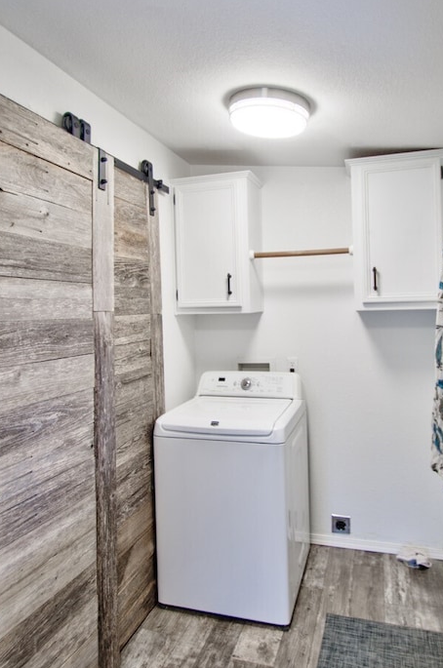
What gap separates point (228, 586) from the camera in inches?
91.3

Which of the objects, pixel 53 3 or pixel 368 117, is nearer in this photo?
pixel 53 3

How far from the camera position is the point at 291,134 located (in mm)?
2052

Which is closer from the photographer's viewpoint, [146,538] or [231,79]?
[231,79]

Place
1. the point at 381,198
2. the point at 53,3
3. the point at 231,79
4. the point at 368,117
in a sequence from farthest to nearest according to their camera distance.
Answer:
the point at 381,198 → the point at 368,117 → the point at 231,79 → the point at 53,3

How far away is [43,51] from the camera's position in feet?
5.19

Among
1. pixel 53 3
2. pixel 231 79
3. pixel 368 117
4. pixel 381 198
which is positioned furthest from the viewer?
pixel 381 198

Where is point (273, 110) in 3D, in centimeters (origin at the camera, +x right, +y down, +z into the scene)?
(21, -91, 184)

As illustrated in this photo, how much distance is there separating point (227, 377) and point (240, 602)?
114cm

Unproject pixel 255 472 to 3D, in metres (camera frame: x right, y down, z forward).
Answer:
(0.16, 0.64, 2.22)

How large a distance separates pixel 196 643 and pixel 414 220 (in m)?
2.28

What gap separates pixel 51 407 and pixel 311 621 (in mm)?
1616

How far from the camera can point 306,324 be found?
2.91 metres

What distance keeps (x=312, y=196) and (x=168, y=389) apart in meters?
1.46

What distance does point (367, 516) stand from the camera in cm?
288

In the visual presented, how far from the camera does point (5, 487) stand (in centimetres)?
147

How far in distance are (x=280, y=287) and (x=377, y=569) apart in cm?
170

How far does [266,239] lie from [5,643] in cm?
231

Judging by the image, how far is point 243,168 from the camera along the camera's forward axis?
2953mm

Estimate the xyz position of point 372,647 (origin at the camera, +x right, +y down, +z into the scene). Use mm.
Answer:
(651, 1341, 2101)

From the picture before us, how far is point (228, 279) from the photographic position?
105 inches

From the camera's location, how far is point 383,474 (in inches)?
112
